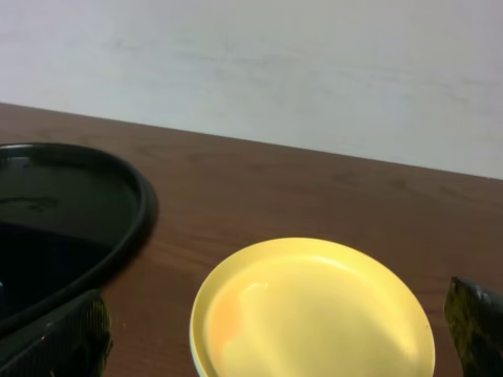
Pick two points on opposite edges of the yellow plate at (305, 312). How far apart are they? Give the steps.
True size ≈ 18.5 cm
Edges: (193, 307), (420, 307)
Size in the image = 420 - 193 = 227 px
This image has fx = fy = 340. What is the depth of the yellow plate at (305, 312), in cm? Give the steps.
Distance from the camera = focal length * true size / size in the image = 340 * 18.5 / 227 = 27.7 cm
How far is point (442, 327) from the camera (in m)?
0.30
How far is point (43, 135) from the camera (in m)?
0.59
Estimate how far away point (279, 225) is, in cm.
41.7
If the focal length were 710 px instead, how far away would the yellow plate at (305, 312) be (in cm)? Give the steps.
Distance from the camera = focal length * true size / size in the image = 710 * 18.5 / 227 = 57.9 cm
